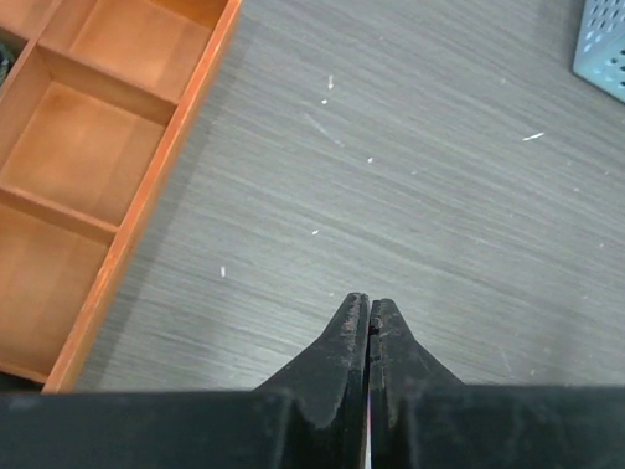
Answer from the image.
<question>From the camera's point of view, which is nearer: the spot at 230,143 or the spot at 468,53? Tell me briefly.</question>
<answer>The spot at 230,143, it seems.</answer>
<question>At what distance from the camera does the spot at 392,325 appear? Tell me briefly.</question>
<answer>11.9 cm.</answer>
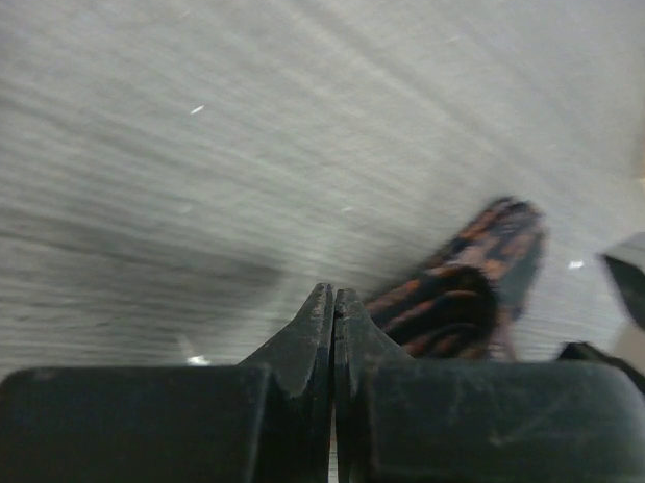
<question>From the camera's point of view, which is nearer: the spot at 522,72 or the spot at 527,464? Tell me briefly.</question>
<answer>The spot at 527,464, it seems.</answer>
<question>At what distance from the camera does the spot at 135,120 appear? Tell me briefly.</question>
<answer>12.6 cm.</answer>
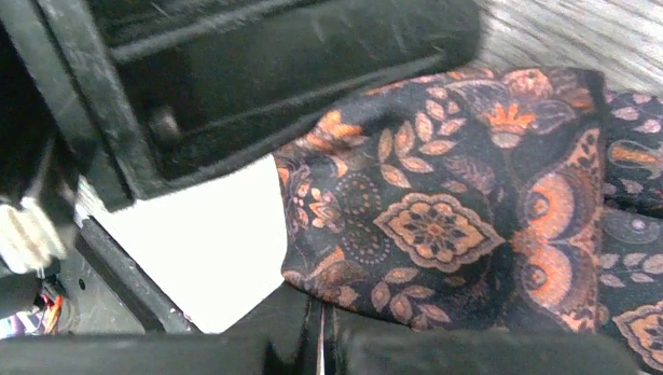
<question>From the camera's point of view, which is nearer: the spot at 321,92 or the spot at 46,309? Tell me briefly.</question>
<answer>The spot at 321,92, it seems.</answer>
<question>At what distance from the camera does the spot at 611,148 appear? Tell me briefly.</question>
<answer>10.2 cm.</answer>
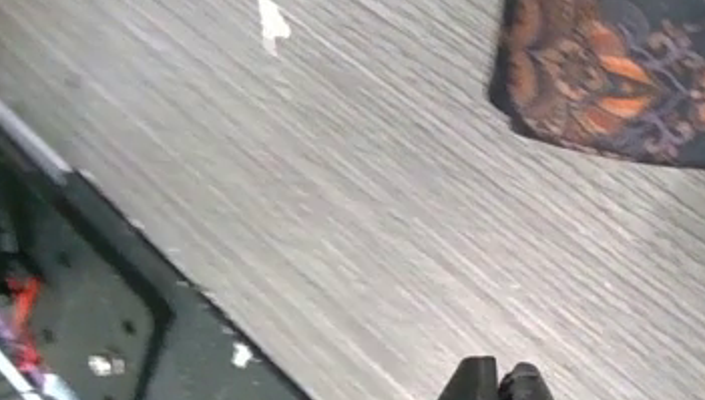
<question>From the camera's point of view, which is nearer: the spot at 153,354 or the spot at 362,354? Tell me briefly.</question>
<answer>The spot at 362,354, it seems.</answer>
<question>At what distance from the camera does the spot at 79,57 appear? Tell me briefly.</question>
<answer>32.8 cm.</answer>
